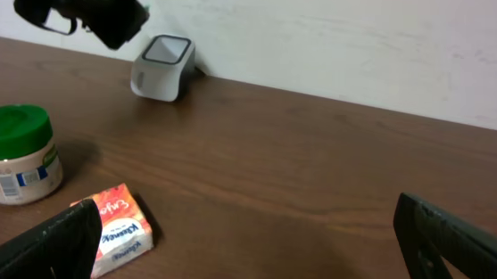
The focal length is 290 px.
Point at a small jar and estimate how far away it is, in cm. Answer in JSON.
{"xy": [9, 131], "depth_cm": 25.7}
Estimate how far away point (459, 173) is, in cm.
42.3
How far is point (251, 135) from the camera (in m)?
0.449
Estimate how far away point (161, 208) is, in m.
0.305
